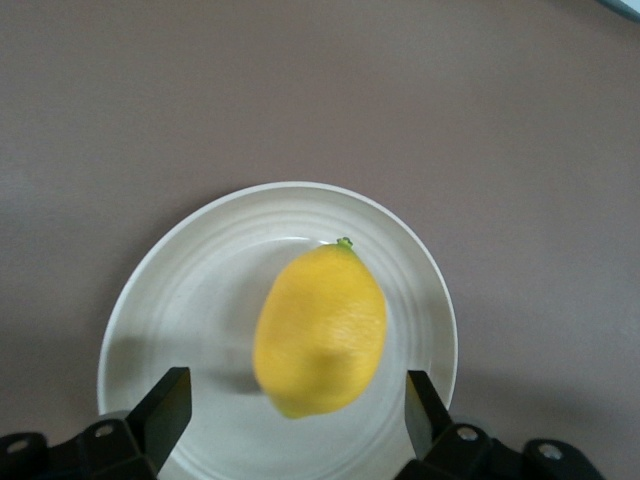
- Give the depth of the surface at (321,116) relative to the camera.
[1] 15.3 cm
[2] 23.6 cm
- [2] 23.6 cm
- Which lies at the greater depth: the beige plate located at (200,290) or the surface at (590,245)?
[1] the surface at (590,245)
[2] the beige plate located at (200,290)
- [1] the surface at (590,245)
- Let me know the depth of the yellow lemon located at (320,330).
[1] 26.2 cm
[2] 15.9 cm
- [2] 15.9 cm
- I want to know how far the surface at (311,111) is from the camera.
[1] 23.4 cm
[2] 12.8 cm
[3] 42.8 cm
[4] 78.4 cm
- [1] 23.4 cm
- Say how far the beige plate located at (200,290) is from the yellow lemon located at (320,330).
[1] 4.3 cm
[2] 7.7 cm
- [2] 7.7 cm
- farther from camera: the surface at (163,421) or the surface at (31,273)?
[1] the surface at (31,273)
[2] the surface at (163,421)
- [1] the surface at (31,273)
- Okay, the surface at (258,236) versus the surface at (609,414): which one's closer to the camera?
[1] the surface at (609,414)
[2] the surface at (258,236)
- [2] the surface at (258,236)
